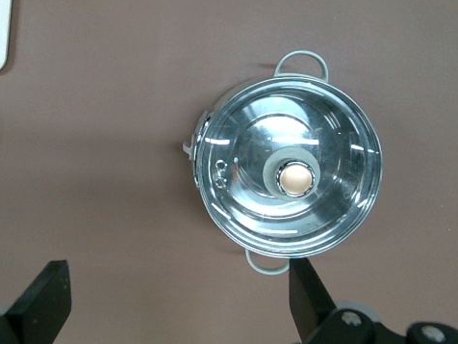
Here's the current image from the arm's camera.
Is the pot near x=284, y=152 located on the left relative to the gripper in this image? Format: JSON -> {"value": false}
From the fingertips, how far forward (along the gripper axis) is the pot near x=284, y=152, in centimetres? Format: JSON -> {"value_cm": 28.8}
